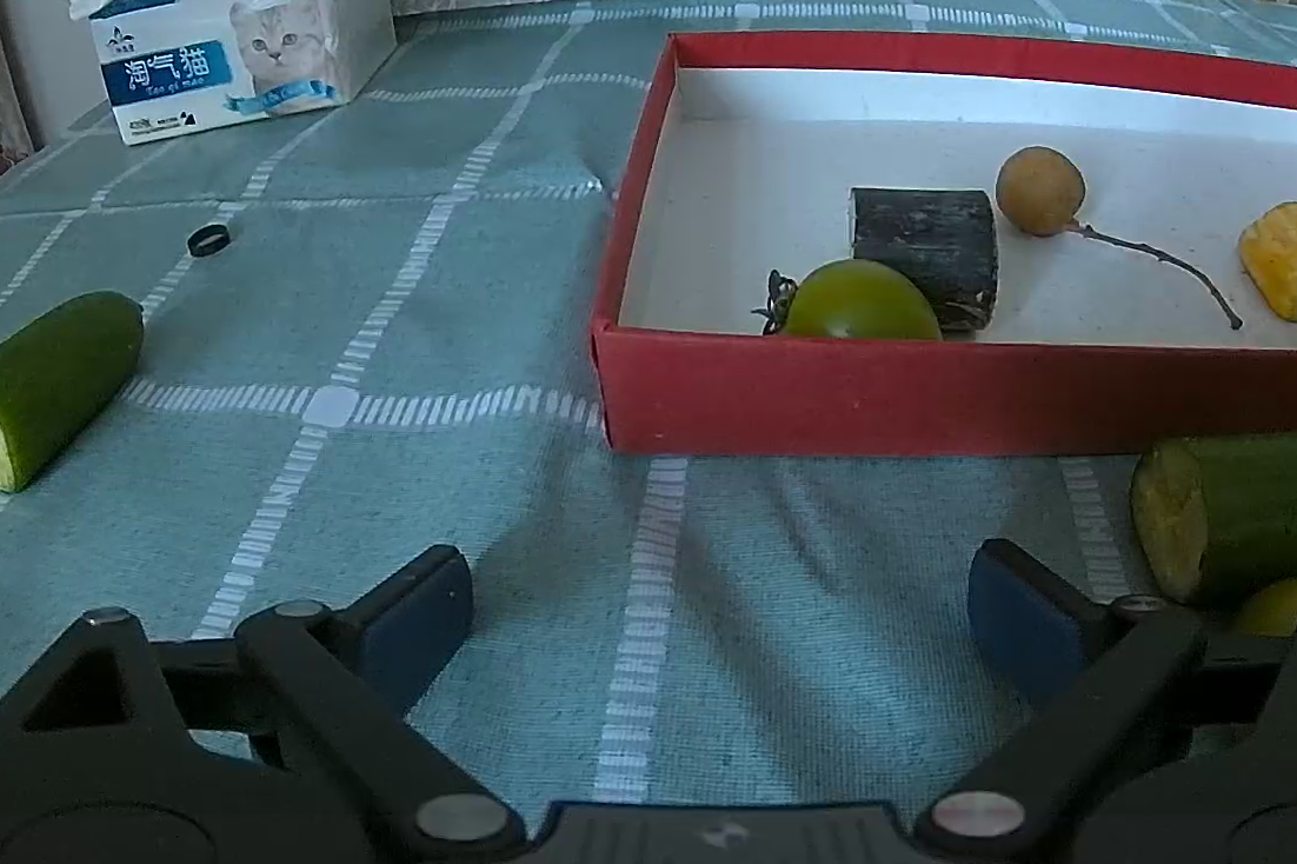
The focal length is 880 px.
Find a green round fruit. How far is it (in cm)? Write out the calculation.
Position in the image: (851, 299)
Edges: (790, 298), (926, 299)
Size in the image = √((926 - 790)² + (299 - 298)²) = 136 px
Real size ≈ 2.9 cm
Depth = focal length · real size / size in the image = 880 · 2.9 / 136 = 18.8 cm
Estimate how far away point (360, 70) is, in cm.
38.3
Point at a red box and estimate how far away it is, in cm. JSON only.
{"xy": [674, 389], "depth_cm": 17.8}
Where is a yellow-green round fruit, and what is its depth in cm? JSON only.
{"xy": [1283, 602], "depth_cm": 12.1}
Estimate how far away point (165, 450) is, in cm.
19.4
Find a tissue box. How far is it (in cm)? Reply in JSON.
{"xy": [283, 27], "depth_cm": 34.1}
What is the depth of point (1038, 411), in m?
0.176
